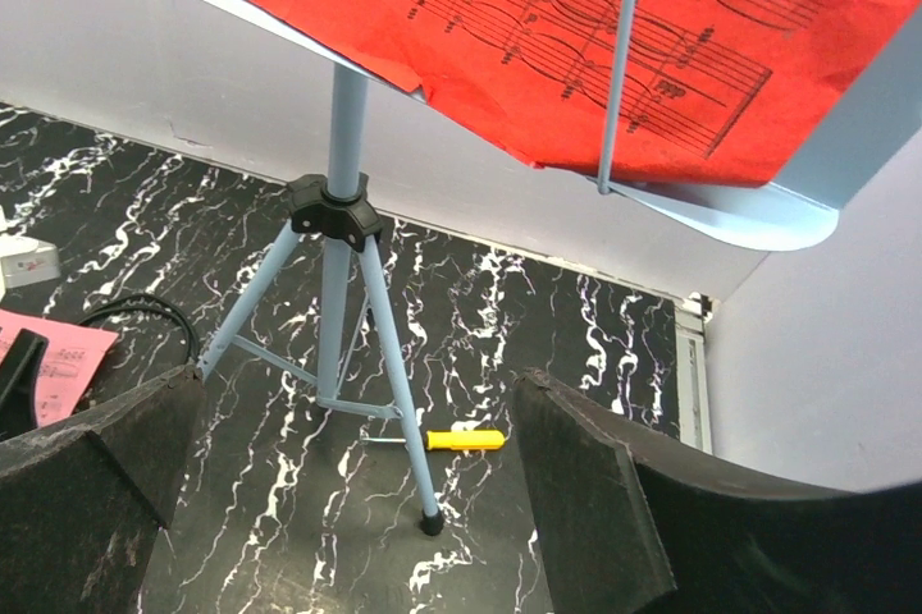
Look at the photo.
fingertip plane to the red page @ (745,67): 5.3 centimeters
the red page @ (745,67) horizontal side vs hand: right
